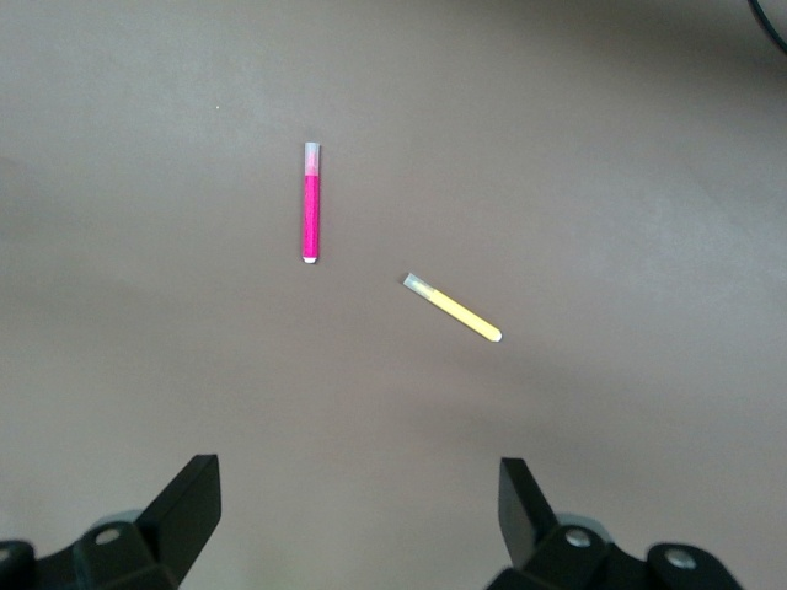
How far must I translate sideways so my jaws align with the yellow pen at pixel (413, 283)? Use a full sentence. To be in line with the yellow pen at pixel (413, 283), the fingertips should slide 3.5 centimeters to the right.
How far must I translate sideways so my jaws align with the magenta-pink pen at pixel (312, 148)? Use a full sentence. To be in line with the magenta-pink pen at pixel (312, 148), the fingertips should slide 7.8 centimeters to the left.
What's the forward offset of the magenta-pink pen at pixel (312, 148) from the fingertips along the tool axis? Use a full sentence. Along the tool axis, the magenta-pink pen at pixel (312, 148) sits beyond the tool tip by 38.7 centimeters.
Would the hand remain short of the yellow pen at pixel (413, 283) following a 20 centimeters forward move along its axis? Yes.
